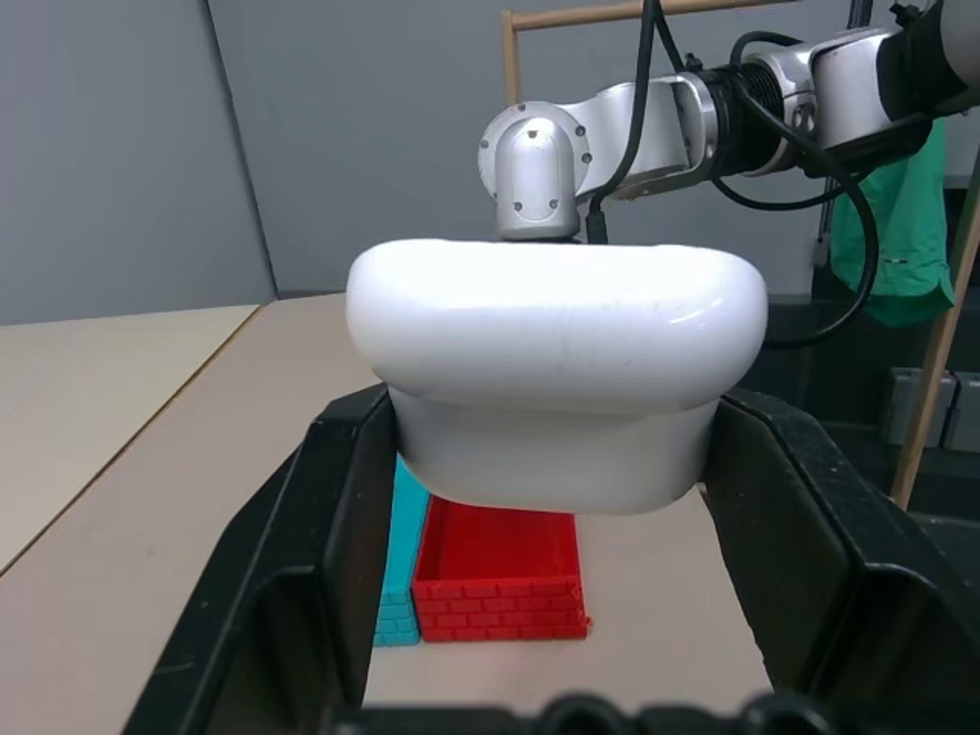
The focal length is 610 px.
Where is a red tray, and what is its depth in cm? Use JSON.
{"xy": [475, 588], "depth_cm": 24.0}
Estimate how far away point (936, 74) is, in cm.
28.1
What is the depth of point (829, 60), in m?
0.307
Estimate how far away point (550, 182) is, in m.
0.334
